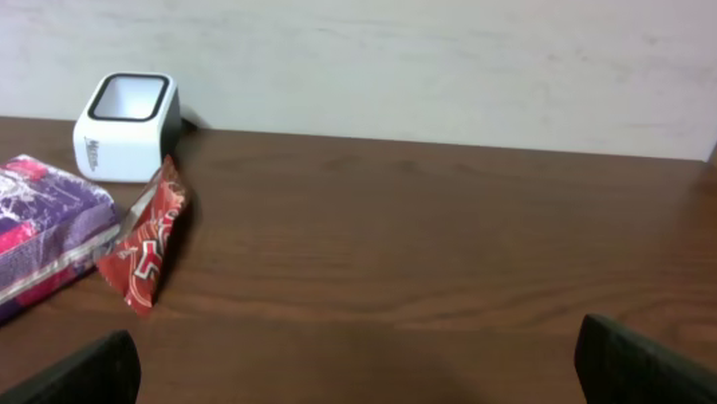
Q: From the camera's view, does putting your hand on the left side of the snack packet at 129,266 and pushing move the snack packet at 129,266 toward the purple packet at 19,220?
A: No
Q: In 'from the camera, the snack packet at 129,266 is on the ___ of the purple packet at 19,220', which option is incorrect, left or right?
A: Left
